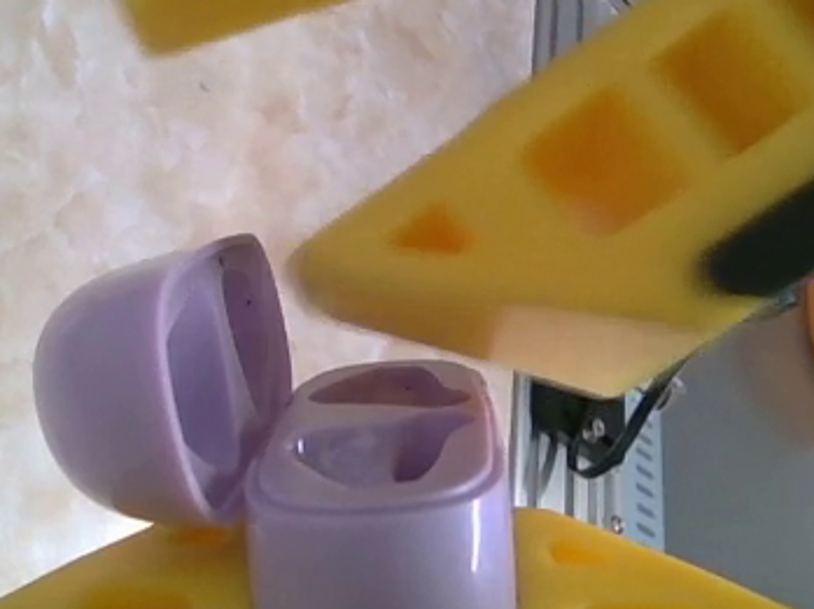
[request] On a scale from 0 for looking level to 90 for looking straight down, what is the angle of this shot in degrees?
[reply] 40
